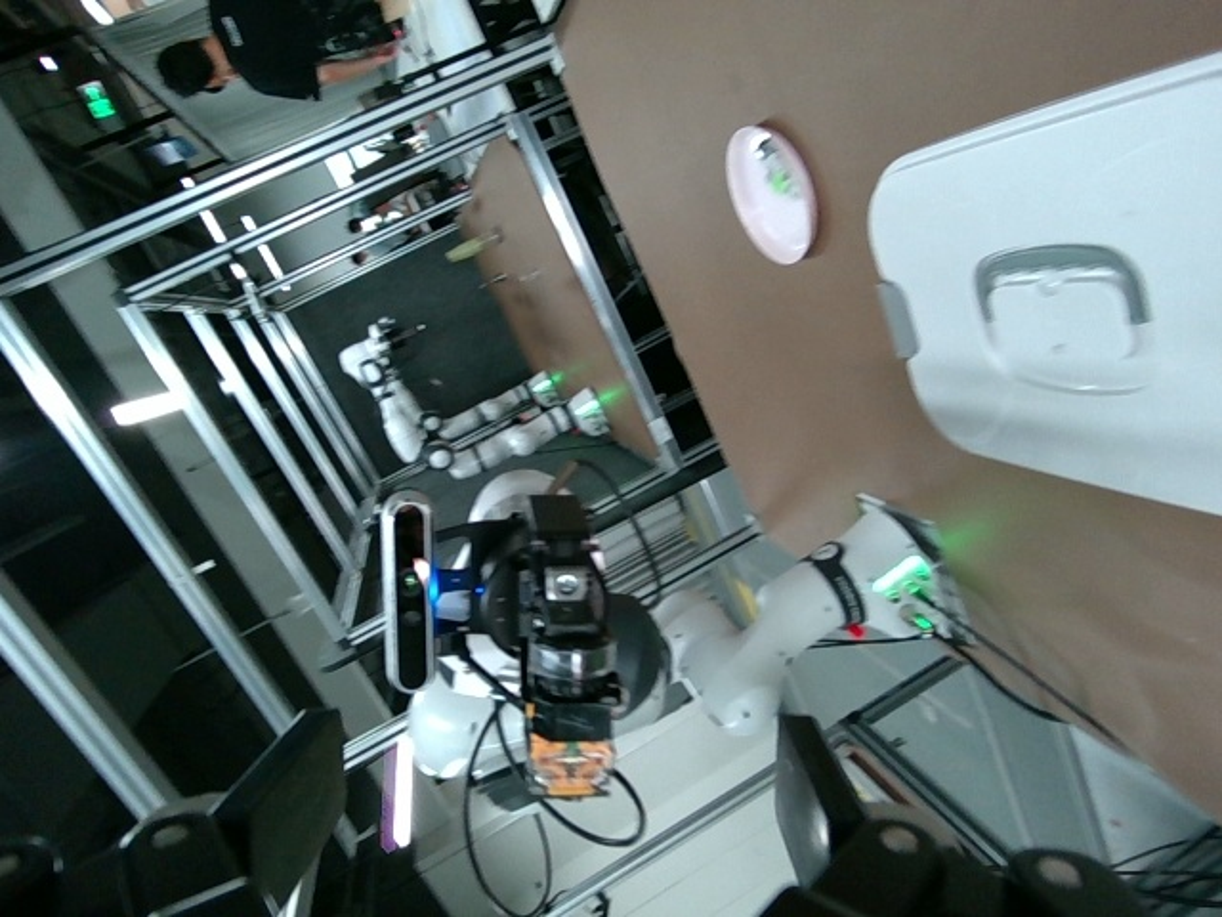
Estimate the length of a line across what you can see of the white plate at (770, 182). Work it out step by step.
Actual size ≈ 17.9 cm
Opposite edges: (741, 131), (803, 256)
Apparent size = √((803 - 741)² + (256 - 131)²) = 140 px
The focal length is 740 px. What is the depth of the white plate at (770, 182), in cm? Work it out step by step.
Distance = focal length × actual size / apparent size = 740 × 17.9 / 140 = 94.6 cm
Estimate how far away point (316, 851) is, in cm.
13.3
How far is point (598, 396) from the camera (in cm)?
288.4
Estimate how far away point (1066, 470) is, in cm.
50.8
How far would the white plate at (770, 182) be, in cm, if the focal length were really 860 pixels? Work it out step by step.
Distance = focal length × actual size / apparent size = 860 × 17.9 / 140 = 110.0 cm
